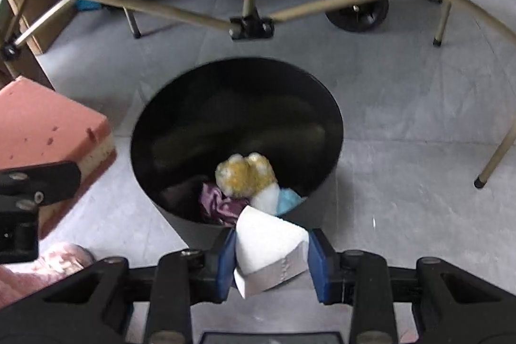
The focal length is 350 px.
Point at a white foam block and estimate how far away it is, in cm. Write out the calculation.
Pixel: (272, 246)
Endpoints: (271, 288), (272, 216)
Size in pixels = sqrt((272 - 271)^2 + (288 - 216)^2) = 72 px
Physical size: about 3.1 cm
Depth = focal length * physical size / size in pixels = 350 * 3.1 / 72 = 15.1 cm
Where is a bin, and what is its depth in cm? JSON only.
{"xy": [238, 105], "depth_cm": 47.6}
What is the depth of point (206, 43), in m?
0.871
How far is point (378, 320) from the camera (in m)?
0.063
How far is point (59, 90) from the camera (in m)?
0.815
